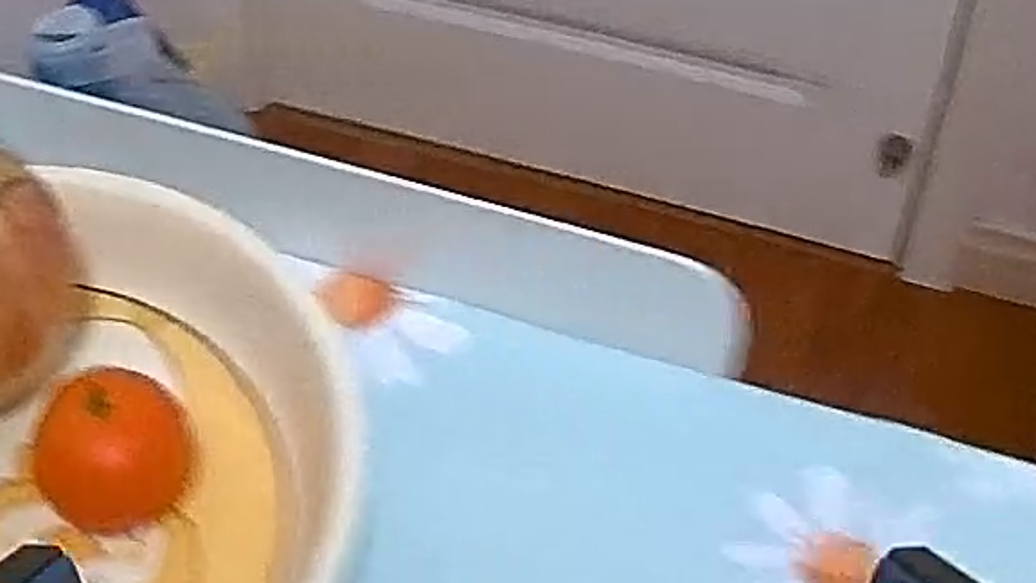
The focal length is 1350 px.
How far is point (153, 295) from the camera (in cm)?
35.8
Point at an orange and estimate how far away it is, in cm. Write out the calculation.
Location: (112, 450)
Edges: (112, 366), (112, 531)
Apparent size = 531 − 366 = 165 px
Real size ≈ 3.9 cm
Depth = focal length × real size / apparent size = 1350 × 3.9 / 165 = 31.9 cm
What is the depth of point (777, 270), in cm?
145.4
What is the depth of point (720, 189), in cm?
147.0
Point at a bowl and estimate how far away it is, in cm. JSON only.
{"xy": [162, 249], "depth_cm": 35.4}
